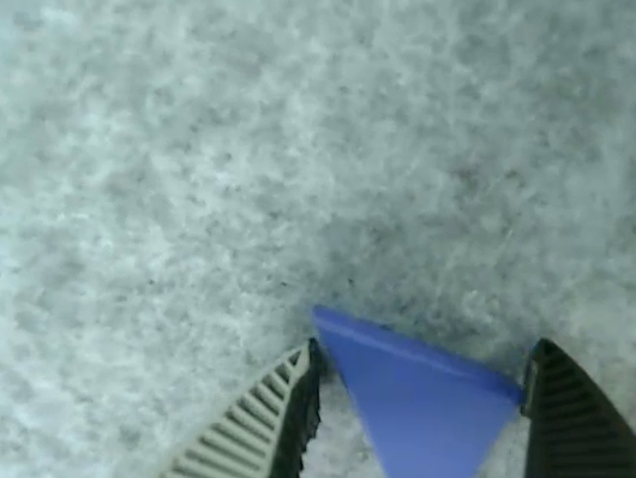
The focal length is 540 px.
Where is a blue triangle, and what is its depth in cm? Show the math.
Pixel: (425, 420)
Endpoints: (366, 429), (489, 369)
Apparent span = sqrt((489 - 366)**2 + (429 - 369)**2) = 137 px
Actual span ~ 2.9 cm
Depth = focal length * actual span / apparent span = 540 * 2.9 / 137 = 11.4 cm
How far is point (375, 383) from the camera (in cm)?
10.9
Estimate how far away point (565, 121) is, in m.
0.10
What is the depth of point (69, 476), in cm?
12.0
